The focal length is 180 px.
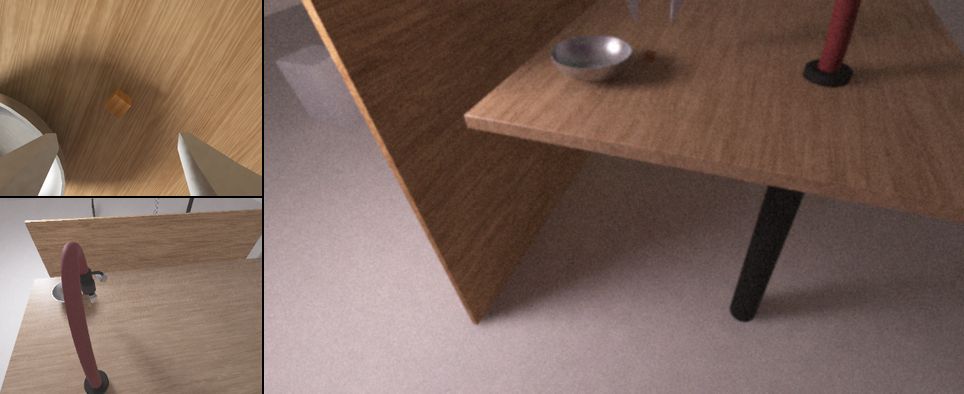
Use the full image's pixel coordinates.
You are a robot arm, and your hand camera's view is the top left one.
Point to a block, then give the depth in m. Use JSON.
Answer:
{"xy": [118, 103], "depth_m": 0.174}

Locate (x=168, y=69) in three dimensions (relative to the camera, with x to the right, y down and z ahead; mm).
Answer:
(36, -27, 178)

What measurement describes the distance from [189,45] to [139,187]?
0.185m

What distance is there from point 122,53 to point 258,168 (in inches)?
8.28

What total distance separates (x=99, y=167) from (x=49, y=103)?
100 millimetres

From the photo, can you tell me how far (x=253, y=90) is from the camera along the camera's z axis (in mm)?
184

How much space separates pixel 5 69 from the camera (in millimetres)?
183

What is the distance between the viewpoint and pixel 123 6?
15.8cm

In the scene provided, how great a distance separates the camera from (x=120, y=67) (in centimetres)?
17.9

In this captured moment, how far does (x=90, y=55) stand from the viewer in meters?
0.175

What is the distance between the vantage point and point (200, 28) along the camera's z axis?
6.40 inches

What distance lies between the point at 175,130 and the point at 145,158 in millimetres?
52

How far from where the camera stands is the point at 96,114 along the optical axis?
0.656 ft

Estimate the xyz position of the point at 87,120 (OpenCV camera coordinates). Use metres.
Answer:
(-0.048, 0.025, 0.203)

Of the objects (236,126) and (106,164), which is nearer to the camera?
(236,126)

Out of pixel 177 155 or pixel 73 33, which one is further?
pixel 177 155

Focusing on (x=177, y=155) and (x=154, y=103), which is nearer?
(x=154, y=103)

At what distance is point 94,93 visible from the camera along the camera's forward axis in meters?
0.191
